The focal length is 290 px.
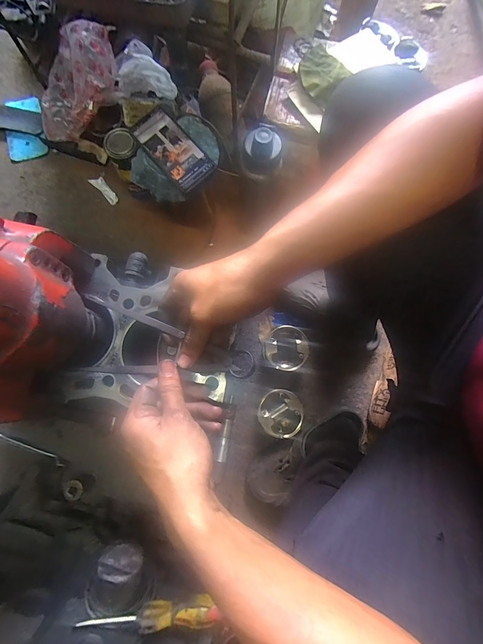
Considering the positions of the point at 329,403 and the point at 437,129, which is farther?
the point at 329,403

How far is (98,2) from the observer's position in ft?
1.293

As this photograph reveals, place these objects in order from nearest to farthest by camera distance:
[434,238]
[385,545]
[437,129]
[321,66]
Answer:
1. [437,129]
2. [385,545]
3. [434,238]
4. [321,66]

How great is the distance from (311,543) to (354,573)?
0.160ft

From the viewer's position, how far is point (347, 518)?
1.016 feet

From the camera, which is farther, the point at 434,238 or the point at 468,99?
the point at 434,238

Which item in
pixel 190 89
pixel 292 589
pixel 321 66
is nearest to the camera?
pixel 292 589

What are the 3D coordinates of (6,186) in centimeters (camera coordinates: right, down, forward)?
(-59.8, -34.7, 73.8)

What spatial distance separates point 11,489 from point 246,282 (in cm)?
65.8

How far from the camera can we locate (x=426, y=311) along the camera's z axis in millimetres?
371

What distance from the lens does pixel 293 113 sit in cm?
59.4

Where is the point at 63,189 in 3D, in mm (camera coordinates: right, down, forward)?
(-455, -339, 742)

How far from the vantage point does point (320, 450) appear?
49.8 cm

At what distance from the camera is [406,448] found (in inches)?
13.19

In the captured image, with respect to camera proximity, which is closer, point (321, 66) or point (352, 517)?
point (352, 517)

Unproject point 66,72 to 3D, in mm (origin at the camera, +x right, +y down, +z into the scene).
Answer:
(-392, -558, 649)

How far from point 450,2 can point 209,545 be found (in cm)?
143.7

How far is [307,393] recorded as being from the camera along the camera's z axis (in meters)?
0.658

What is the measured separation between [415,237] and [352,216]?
0.435 feet

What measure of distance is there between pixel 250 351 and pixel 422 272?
0.390 metres

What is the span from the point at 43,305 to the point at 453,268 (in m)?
0.420

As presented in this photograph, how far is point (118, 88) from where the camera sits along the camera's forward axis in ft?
2.190

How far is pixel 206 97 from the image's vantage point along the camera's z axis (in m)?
0.660
